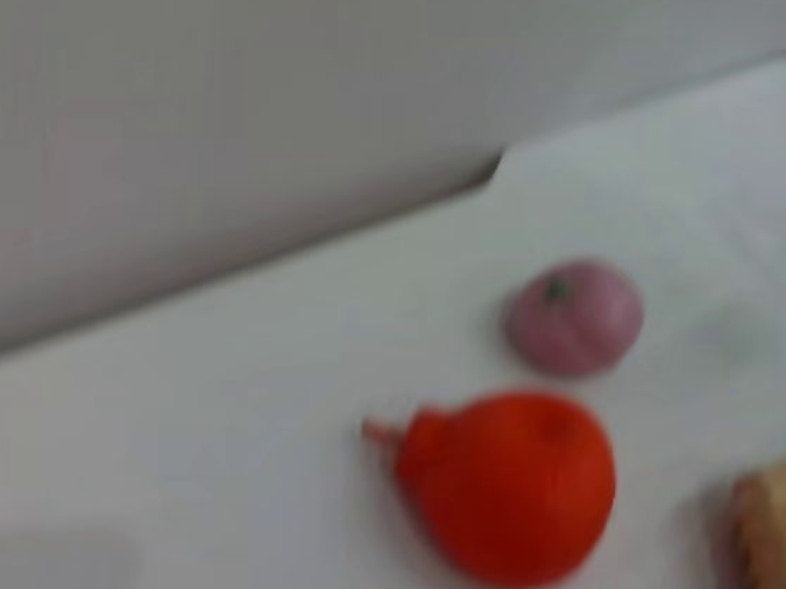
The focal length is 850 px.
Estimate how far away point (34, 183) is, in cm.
33.2
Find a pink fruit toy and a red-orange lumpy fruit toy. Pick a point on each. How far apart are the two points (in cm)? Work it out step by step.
Pink fruit toy: at (575, 319), depth ≈ 42.3 cm
Red-orange lumpy fruit toy: at (513, 485), depth ≈ 32.4 cm
Gap across the image ≈ 8.0 cm
Depth gap = 42.3 - 32.4 = 9.9 cm
Distance = √(gap across the image² + depth gap²) = √(8.0² + 9.9²) = 12.7 cm
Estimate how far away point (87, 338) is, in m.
0.39
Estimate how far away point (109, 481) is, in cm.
34.6
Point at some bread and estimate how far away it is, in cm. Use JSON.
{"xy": [767, 540], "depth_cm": 38.2}
